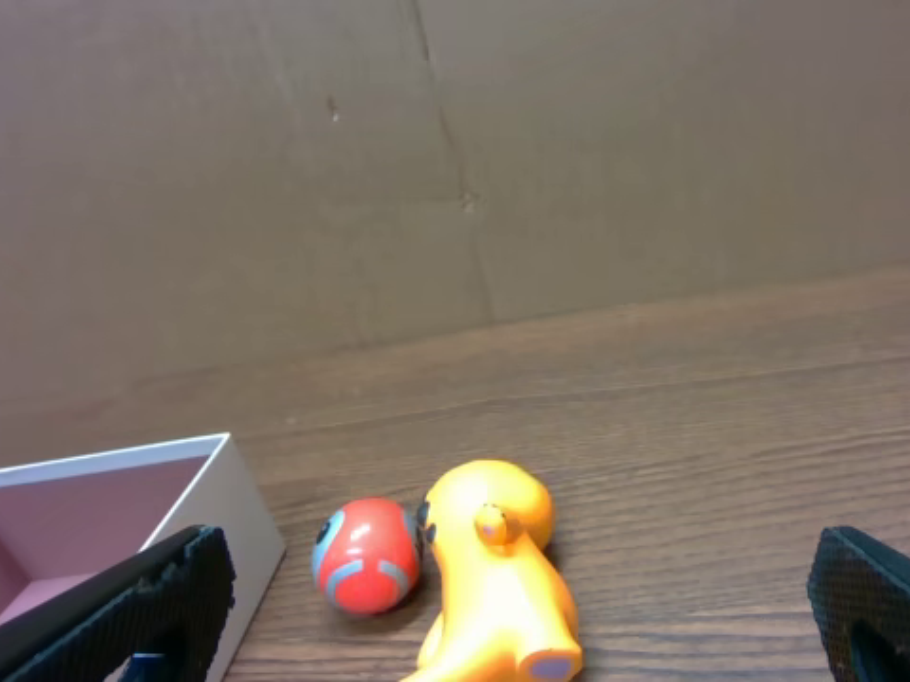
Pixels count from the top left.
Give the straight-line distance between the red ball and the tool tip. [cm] That's about 23.8 cm.
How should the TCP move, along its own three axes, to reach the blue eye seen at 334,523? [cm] Shift 9.4 cm to the left, 15.0 cm down and 17.9 cm forward.
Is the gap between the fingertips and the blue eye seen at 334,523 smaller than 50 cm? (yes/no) Yes.
